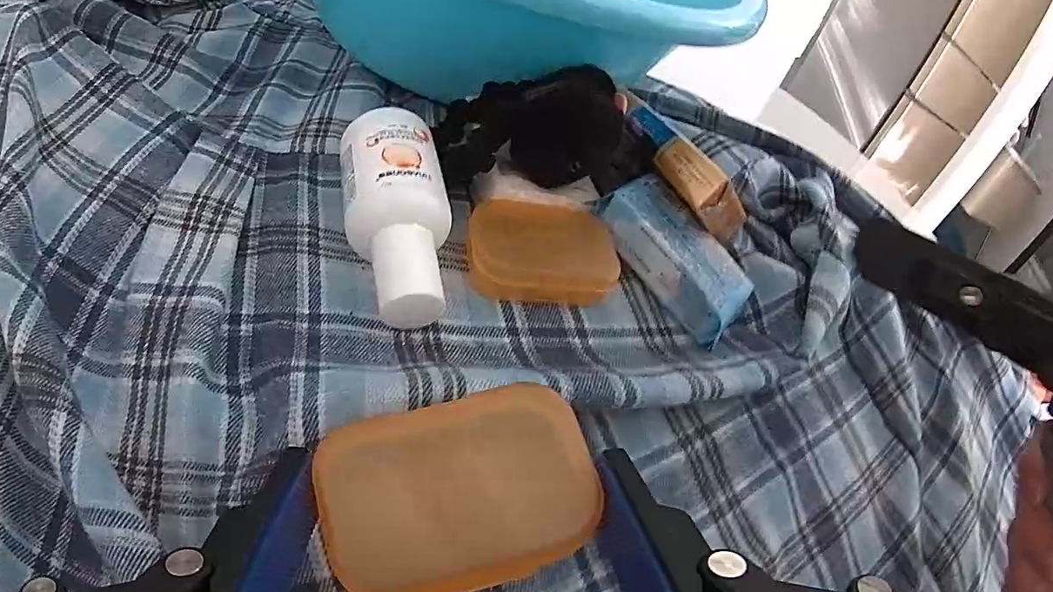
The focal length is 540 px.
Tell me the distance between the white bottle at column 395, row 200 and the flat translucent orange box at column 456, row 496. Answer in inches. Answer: approx 4.3 inches
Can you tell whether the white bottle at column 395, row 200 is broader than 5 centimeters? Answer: No
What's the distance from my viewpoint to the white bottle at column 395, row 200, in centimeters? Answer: Somewhere near 17.8 centimeters.
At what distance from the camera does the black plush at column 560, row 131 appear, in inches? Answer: The depth is 8.0 inches.
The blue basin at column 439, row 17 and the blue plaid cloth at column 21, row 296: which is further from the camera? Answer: The blue basin, I'd say.
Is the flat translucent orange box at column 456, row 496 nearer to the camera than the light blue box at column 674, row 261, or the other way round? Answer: The flat translucent orange box.
